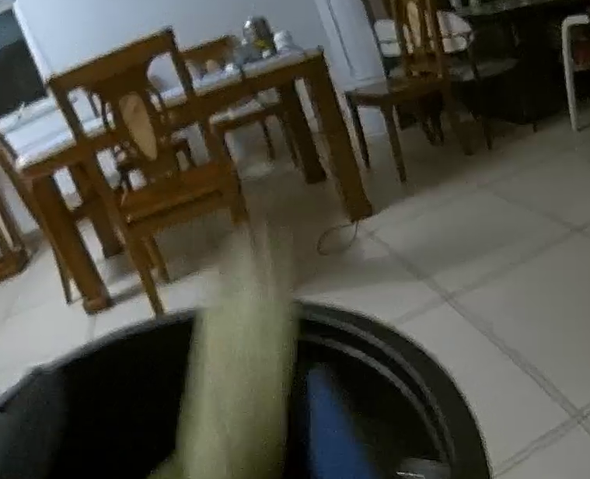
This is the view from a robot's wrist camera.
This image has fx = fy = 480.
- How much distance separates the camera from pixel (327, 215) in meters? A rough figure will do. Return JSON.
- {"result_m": 2.3}
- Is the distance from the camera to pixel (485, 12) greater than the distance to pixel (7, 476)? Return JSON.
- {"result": true}
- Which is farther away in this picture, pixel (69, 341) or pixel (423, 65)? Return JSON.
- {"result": "pixel (423, 65)"}
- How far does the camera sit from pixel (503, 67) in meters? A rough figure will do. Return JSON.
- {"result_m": 2.5}
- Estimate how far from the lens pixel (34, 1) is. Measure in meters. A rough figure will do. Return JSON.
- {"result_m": 2.9}
